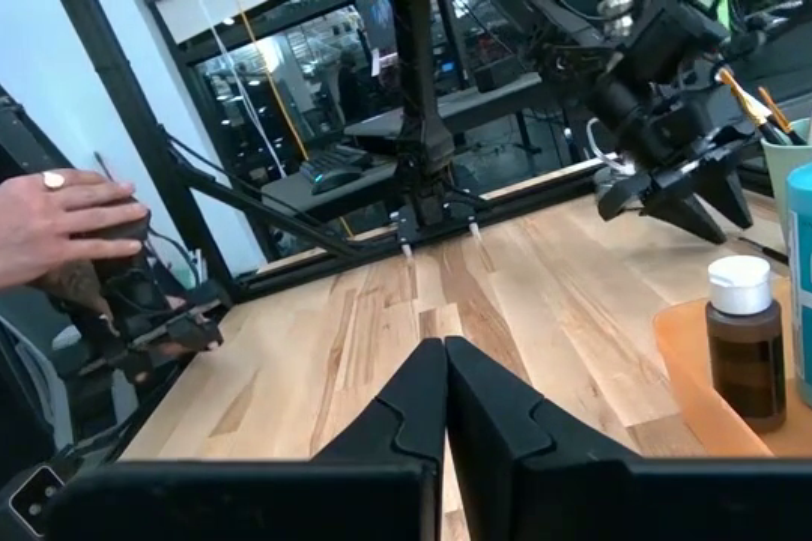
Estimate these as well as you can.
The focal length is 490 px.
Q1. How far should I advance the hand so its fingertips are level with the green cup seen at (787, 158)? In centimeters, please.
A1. 27.2 cm.

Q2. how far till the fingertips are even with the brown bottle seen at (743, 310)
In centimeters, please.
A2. 12.8 cm.

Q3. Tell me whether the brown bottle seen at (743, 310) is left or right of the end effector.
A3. Right.

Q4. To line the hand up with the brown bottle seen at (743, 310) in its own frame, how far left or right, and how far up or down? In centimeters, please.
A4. Right: 16.2 cm / down: 5.0 cm.

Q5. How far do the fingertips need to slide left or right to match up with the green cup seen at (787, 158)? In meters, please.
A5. Right: 0.274 m.

